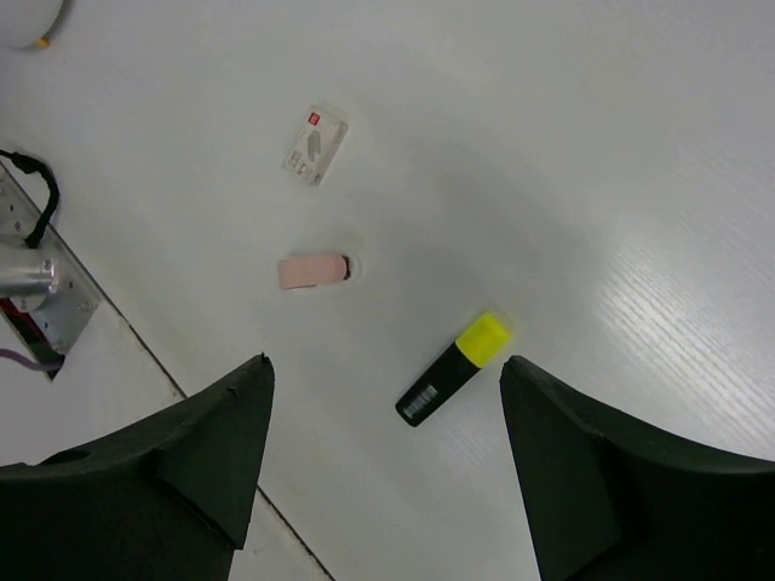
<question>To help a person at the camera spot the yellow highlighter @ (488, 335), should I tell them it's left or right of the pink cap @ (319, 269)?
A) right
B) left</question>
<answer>A</answer>
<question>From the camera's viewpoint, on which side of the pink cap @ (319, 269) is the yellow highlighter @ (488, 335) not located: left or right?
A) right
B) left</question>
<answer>B</answer>
